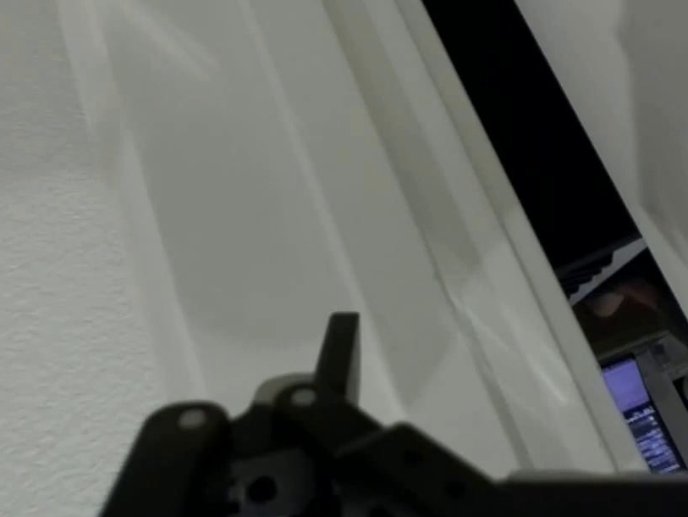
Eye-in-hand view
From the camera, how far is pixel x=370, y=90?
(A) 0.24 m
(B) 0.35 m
A
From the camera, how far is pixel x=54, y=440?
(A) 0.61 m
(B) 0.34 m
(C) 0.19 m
B
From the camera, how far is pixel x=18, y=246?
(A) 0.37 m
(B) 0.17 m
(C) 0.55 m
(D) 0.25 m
A
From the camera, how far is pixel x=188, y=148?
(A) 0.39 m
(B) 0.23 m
B
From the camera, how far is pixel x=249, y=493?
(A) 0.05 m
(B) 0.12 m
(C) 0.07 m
B
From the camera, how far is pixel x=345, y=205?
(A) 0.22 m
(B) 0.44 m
A
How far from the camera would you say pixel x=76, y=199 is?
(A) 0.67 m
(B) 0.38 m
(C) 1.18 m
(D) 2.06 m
B
